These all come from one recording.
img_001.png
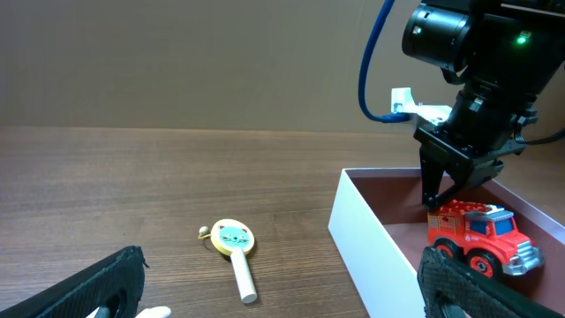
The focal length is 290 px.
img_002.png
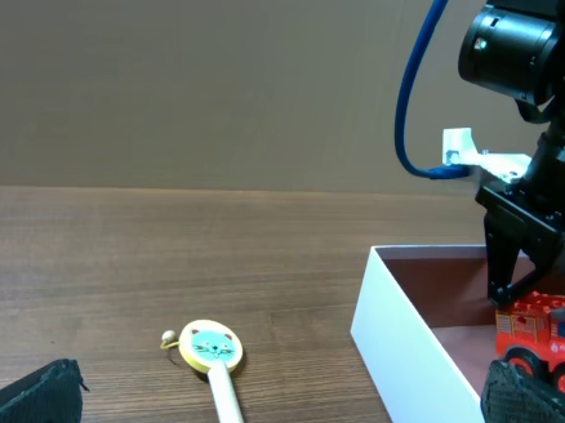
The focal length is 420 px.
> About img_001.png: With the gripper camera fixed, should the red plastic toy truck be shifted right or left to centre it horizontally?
left
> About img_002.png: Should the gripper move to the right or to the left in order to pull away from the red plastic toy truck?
left
